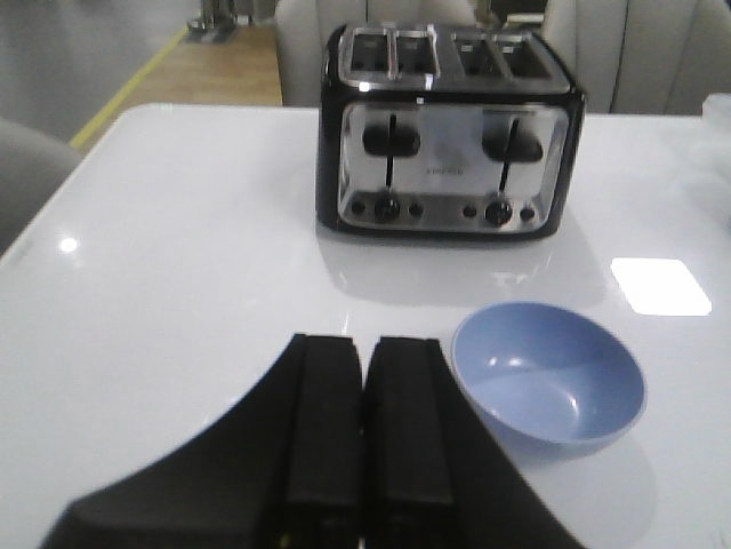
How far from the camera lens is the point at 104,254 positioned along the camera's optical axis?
57.5 centimetres

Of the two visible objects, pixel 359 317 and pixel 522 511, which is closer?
pixel 522 511

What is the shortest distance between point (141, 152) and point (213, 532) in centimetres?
76.6

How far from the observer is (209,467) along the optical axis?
7.1 centimetres

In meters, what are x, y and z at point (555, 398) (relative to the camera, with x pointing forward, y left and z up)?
(0.443, -0.149, -0.118)

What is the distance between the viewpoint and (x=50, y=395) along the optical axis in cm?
43.4

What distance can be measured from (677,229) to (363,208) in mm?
370

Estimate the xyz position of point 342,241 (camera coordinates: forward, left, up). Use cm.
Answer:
(60.8, 2.7, 0.8)

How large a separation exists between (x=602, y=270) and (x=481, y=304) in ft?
0.48

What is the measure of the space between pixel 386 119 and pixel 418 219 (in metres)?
0.11

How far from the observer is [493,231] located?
0.58 meters

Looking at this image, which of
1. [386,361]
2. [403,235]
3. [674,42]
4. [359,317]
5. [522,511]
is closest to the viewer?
[522,511]

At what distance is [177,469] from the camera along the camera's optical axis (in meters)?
0.07

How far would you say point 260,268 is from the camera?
0.57 meters

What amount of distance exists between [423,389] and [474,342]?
362mm

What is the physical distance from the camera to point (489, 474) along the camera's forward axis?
0.250ft

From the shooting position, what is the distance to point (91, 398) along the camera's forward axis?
1.420 ft

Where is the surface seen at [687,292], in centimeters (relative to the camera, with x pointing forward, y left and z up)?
(55.9, -31.7, -4.3)

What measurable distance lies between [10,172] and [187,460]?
723 mm

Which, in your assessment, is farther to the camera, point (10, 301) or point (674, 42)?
point (674, 42)

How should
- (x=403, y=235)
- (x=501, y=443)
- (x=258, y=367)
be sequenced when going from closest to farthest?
(x=501, y=443), (x=258, y=367), (x=403, y=235)

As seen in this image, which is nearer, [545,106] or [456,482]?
[456,482]

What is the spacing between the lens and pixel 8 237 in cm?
66.2
